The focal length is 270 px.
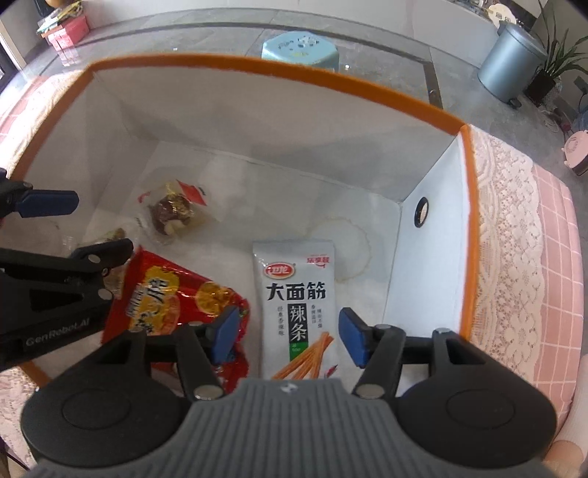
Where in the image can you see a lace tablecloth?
[506, 239]

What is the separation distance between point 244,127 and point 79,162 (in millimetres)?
153

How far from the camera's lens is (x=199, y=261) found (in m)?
0.212

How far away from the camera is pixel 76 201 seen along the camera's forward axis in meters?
0.156

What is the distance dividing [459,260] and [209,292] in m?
0.152

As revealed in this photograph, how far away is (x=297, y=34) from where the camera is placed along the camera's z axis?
0.711 meters

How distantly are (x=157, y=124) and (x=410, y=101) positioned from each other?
0.210m

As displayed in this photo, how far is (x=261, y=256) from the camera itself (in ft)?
0.679

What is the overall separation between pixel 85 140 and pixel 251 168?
0.159 m

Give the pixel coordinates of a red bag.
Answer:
(165,295)

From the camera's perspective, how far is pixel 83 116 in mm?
163

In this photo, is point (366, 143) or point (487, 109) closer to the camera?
point (366, 143)

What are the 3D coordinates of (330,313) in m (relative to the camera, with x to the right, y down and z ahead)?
(0.028, 0.048, 0.196)

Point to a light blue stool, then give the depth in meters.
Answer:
(299,46), 0.688 meters

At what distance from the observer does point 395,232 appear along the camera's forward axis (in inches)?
8.84

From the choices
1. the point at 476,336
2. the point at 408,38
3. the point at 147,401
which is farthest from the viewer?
the point at 408,38

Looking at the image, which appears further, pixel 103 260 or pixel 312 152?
pixel 312 152

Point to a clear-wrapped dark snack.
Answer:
(170,212)

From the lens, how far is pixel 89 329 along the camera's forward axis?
98 mm

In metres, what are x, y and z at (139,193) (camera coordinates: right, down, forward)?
(-0.143, -0.051, 0.229)

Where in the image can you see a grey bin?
[510, 69]

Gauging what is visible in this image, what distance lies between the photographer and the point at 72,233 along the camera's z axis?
19.6 cm
